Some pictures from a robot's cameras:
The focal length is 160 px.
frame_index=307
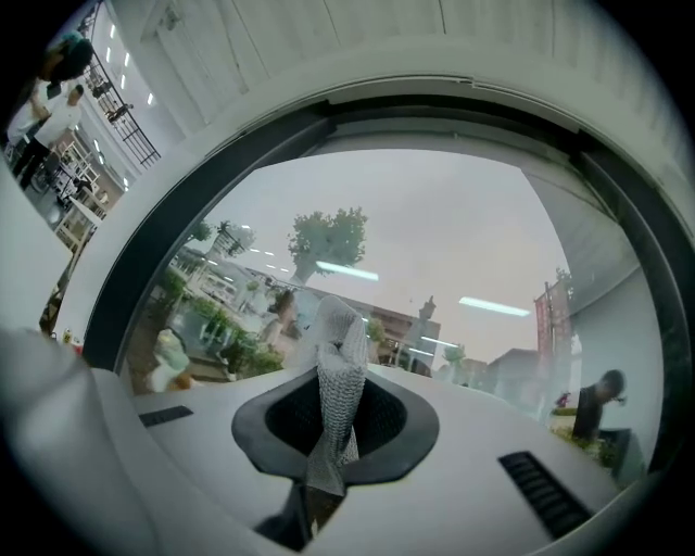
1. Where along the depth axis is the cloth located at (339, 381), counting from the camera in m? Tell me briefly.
Approximately 0.076 m.
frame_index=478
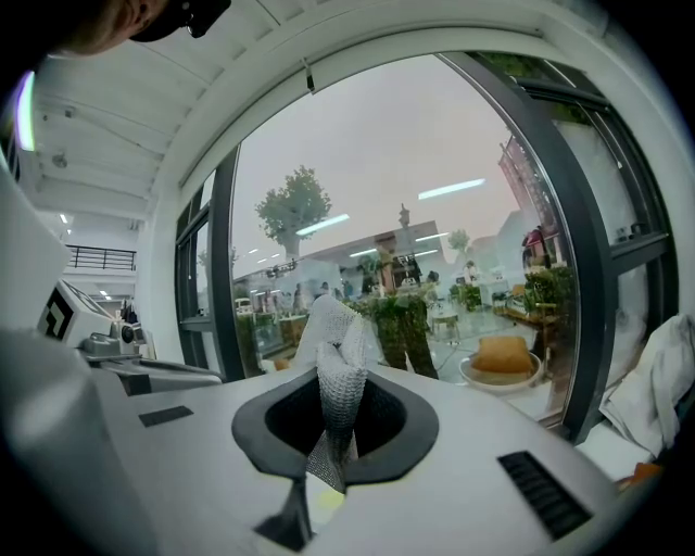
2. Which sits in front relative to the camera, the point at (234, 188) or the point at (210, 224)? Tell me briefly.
Looks like the point at (210, 224).
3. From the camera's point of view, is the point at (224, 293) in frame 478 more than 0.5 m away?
Yes
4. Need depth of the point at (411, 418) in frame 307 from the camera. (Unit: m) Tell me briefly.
It's roughly 0.070 m from the lens.
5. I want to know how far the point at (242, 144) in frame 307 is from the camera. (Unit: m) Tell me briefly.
It's roughly 0.455 m from the lens.
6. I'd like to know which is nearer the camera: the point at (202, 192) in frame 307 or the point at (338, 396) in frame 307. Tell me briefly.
Going with the point at (338, 396) in frame 307.
